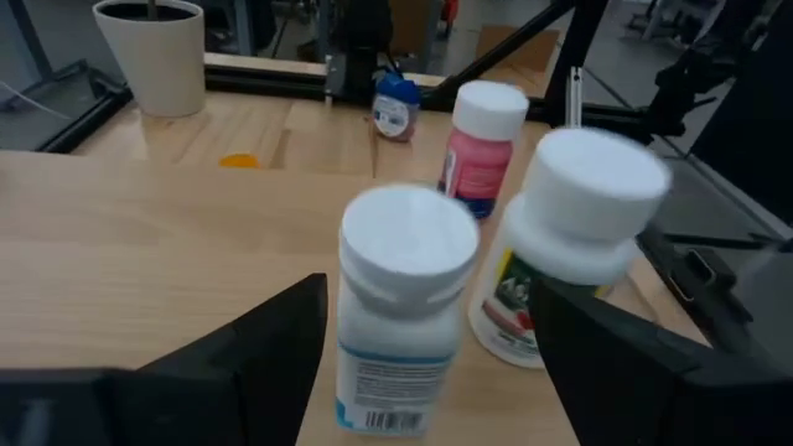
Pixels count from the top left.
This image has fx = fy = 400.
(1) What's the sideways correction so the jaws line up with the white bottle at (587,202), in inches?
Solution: About 2.0 in right, I think.
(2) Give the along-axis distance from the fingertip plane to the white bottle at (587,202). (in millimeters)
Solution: 28 mm forward.
